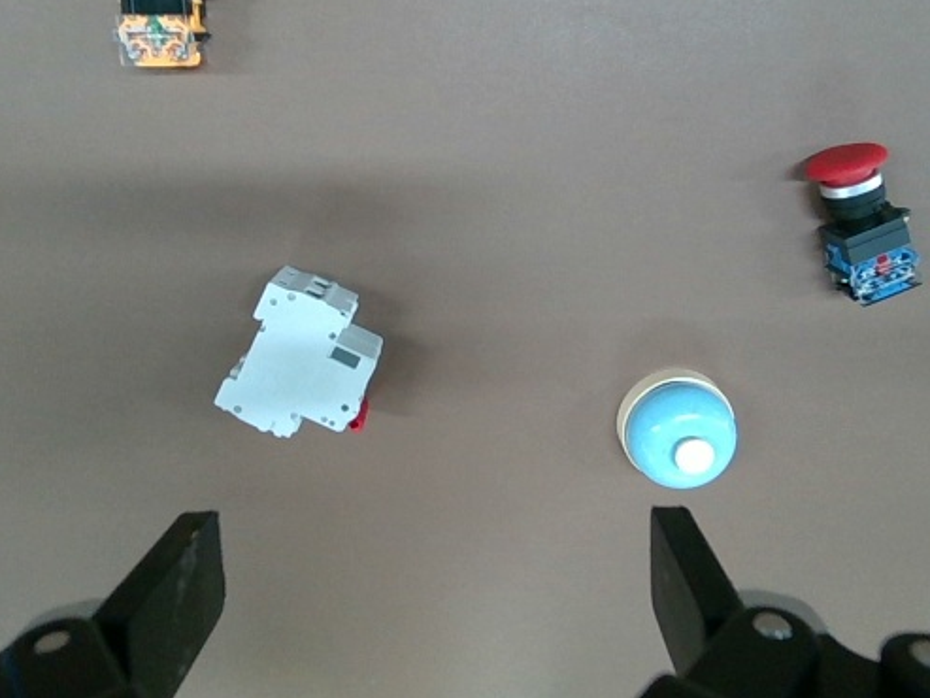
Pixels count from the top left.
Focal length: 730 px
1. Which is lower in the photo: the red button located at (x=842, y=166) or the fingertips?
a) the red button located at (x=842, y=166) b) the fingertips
b)
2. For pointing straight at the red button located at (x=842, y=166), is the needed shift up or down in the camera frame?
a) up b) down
a)
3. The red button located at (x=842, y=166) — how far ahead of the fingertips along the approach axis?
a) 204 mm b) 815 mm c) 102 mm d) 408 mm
a)
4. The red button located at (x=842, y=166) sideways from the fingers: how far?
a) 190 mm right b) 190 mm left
a)
